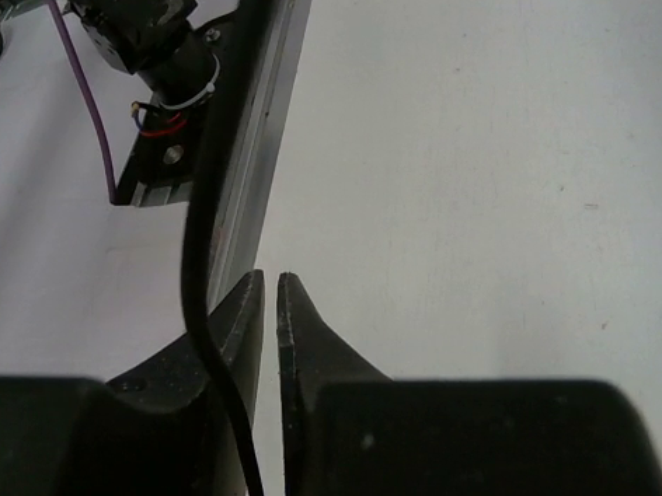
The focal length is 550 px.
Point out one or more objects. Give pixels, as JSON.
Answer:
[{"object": "cord", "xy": [202, 233]}]

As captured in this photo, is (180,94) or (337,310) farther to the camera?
(180,94)

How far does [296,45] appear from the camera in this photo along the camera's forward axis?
495mm

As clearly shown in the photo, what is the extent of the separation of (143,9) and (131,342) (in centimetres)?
23.8

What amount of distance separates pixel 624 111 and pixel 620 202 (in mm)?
63

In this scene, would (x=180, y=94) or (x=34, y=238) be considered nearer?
(x=180, y=94)

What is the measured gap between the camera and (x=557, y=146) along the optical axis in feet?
1.064

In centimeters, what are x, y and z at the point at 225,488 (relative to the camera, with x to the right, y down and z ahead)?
(-1.5, 3.4, 7.7)

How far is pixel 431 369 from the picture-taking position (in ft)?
0.937

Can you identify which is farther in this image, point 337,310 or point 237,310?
point 337,310

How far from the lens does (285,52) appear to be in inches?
19.55

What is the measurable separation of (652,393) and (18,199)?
0.550 meters

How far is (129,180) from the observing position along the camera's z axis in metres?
0.473

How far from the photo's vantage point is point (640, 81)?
32.4 centimetres

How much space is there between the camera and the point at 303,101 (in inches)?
17.05

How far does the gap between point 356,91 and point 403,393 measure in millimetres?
402

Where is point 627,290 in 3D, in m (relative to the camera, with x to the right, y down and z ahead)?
(0.140, 0.020, 0.269)

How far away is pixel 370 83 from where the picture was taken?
414 mm
